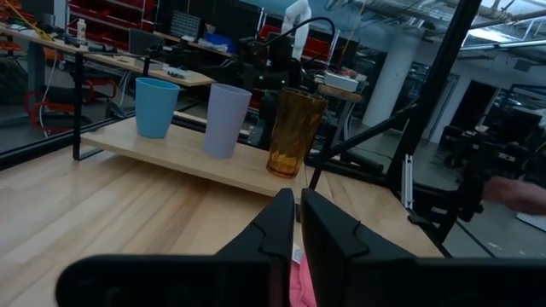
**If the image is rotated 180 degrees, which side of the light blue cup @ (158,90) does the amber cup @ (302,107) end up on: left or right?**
Left

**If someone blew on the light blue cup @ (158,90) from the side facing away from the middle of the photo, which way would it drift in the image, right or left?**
Right

